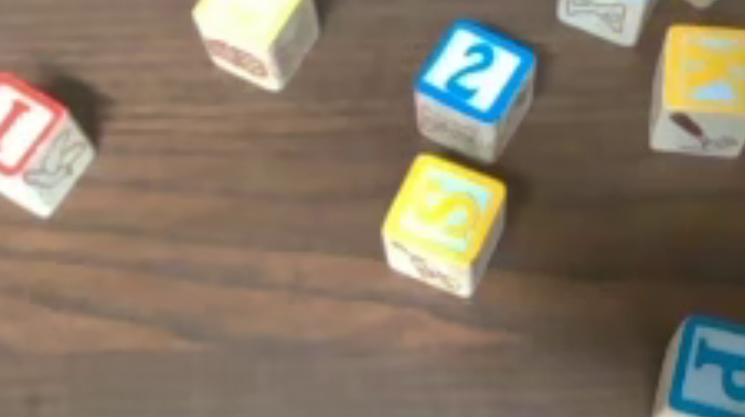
the yellow-faced cube at <442, 220>, width Answer: approximately 0.032 m
Please report the distance between the lens and the yellow-faced cube at <442, 220>. Answer: approximately 0.327 m
Where along the depth axis is the yellow cube at <713, 57>, counting from the camera? Answer: approximately 0.337 m
Let me check the distance from the yellow-faced cube at <442, 220> to the yellow cube at <713, 57>. Answer: approximately 0.101 m
